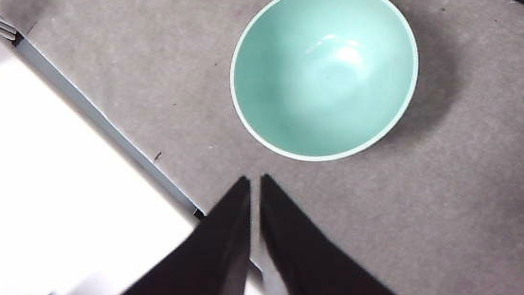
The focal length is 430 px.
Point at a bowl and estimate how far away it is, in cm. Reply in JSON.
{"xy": [326, 71], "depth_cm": 31.7}
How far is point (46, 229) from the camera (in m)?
0.376
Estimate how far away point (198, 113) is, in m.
0.357
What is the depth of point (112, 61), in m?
0.406
